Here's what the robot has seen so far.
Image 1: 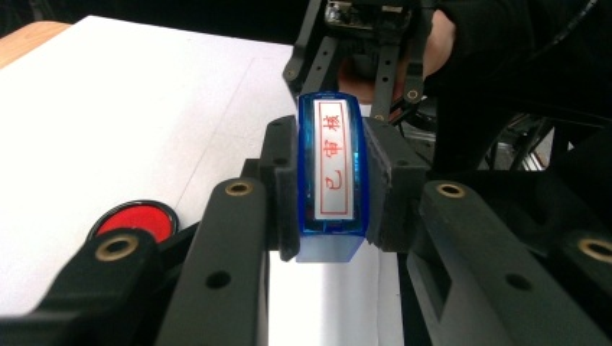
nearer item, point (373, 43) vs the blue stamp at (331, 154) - the blue stamp at (331, 154)
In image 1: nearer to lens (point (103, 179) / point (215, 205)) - point (215, 205)
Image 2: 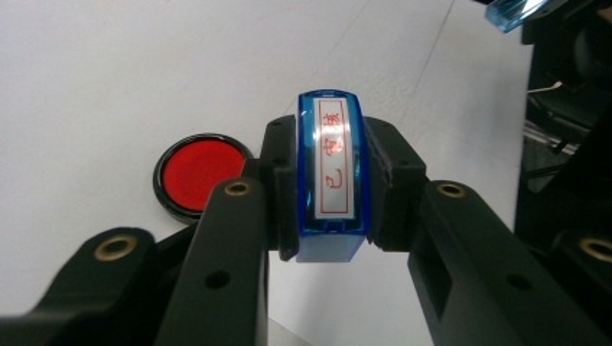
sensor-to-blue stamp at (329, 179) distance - 0.096 metres
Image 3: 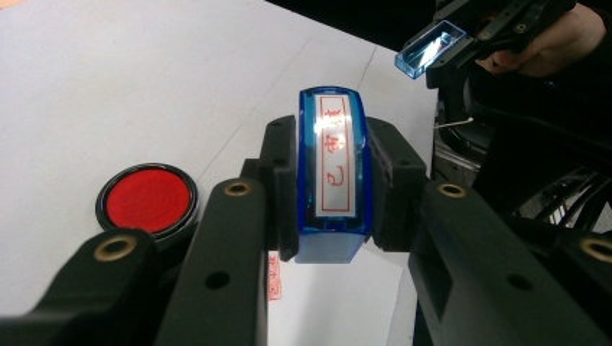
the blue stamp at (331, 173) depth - 0.097 metres
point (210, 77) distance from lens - 0.349 metres
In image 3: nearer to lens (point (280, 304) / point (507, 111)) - point (280, 304)
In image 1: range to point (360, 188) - 0.100 metres
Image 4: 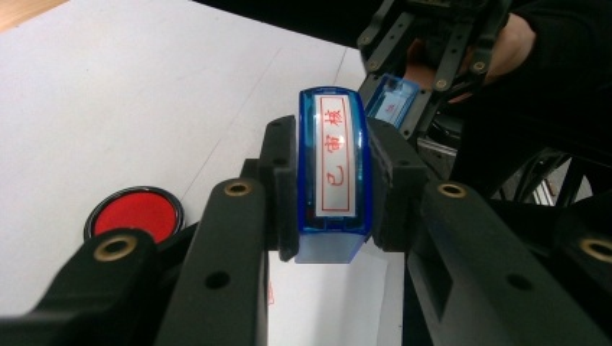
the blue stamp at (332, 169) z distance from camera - 0.098 metres
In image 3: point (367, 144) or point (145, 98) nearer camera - point (367, 144)
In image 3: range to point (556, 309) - 0.048 metres
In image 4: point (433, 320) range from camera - 0.073 metres
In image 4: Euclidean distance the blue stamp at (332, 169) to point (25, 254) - 0.245 metres
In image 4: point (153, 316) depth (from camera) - 0.062 metres
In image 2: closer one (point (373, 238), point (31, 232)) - point (373, 238)
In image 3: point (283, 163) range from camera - 0.087 metres
